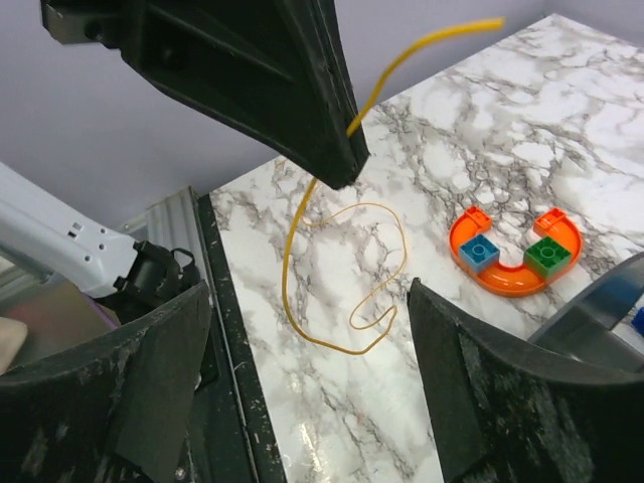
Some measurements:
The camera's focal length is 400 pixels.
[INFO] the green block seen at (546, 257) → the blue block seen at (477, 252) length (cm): 7.0
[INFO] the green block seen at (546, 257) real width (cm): 3.5
